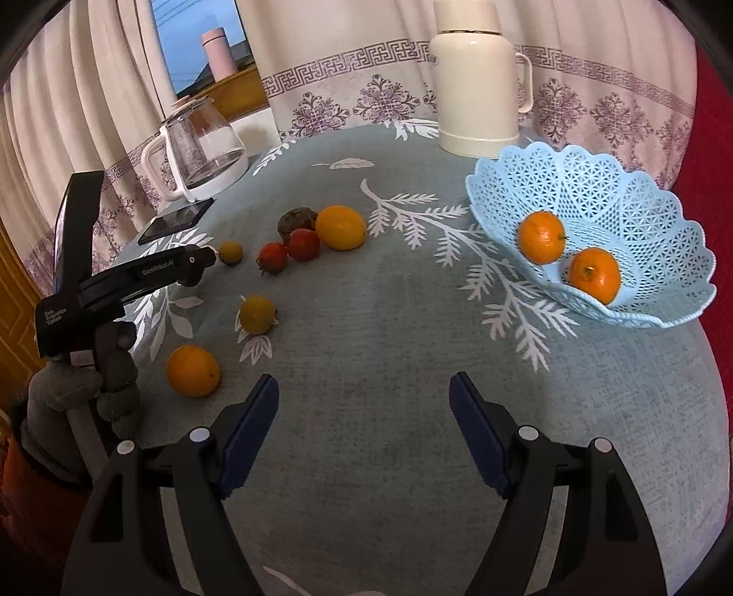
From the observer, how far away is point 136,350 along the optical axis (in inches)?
8.50

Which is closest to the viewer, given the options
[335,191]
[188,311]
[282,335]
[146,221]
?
[282,335]

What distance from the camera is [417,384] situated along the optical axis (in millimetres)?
148

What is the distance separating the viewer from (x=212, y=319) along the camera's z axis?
22.0cm

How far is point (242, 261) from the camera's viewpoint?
0.881ft

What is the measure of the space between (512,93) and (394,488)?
432mm

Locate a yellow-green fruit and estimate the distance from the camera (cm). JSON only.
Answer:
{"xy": [258, 314], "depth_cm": 18.6}

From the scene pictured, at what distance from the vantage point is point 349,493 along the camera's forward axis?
113 mm

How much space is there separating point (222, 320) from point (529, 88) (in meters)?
0.498

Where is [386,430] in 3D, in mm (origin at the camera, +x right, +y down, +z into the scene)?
(12, 66, 134)

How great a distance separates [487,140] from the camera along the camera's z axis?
0.304 meters

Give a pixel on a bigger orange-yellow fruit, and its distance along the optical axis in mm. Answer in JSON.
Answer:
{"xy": [341, 227], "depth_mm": 225}

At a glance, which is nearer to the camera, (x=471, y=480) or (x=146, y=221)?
(x=471, y=480)

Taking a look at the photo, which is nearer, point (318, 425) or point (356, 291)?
point (318, 425)

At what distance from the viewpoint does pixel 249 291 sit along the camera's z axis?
0.766 ft

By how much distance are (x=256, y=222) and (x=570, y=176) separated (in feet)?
1.159

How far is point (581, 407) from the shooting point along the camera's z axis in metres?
0.110

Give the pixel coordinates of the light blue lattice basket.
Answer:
[596, 184]

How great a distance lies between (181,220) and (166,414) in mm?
341

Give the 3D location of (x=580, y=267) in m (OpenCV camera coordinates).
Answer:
(0.138, -0.022, 0.140)

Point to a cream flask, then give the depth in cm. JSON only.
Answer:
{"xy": [477, 87], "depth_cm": 25.6}
